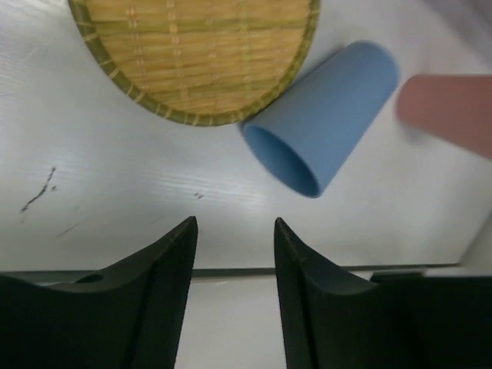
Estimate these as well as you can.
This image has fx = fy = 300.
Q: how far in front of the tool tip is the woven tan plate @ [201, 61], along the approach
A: The woven tan plate @ [201, 61]: 13.1 centimetres.
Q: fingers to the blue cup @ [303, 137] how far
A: That's about 9.9 centimetres.
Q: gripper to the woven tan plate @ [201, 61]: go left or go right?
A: Should be left.
